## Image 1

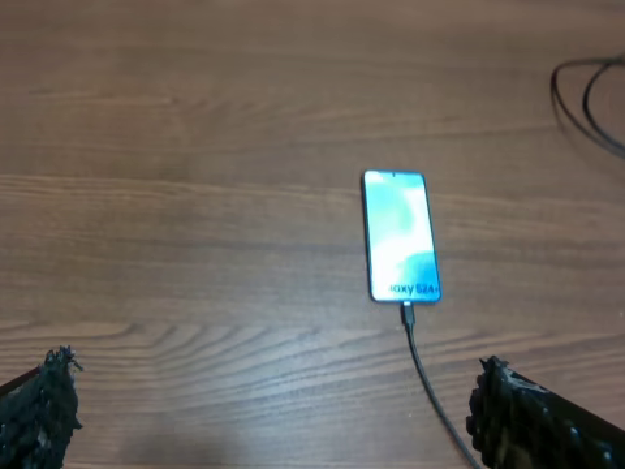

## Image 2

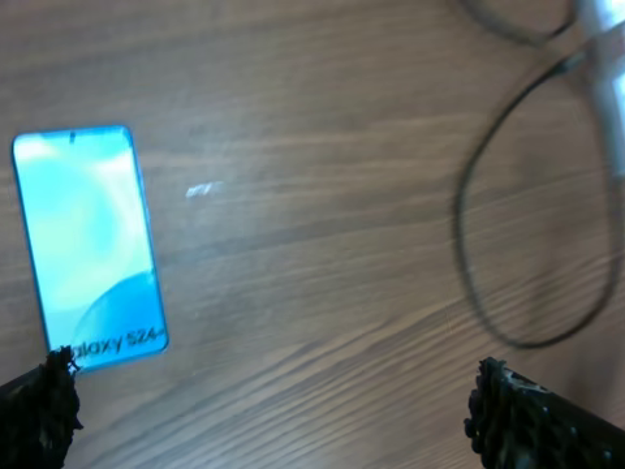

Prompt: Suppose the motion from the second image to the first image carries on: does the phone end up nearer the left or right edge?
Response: right

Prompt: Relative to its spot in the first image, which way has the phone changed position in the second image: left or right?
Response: left

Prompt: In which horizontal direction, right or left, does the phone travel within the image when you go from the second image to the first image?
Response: right

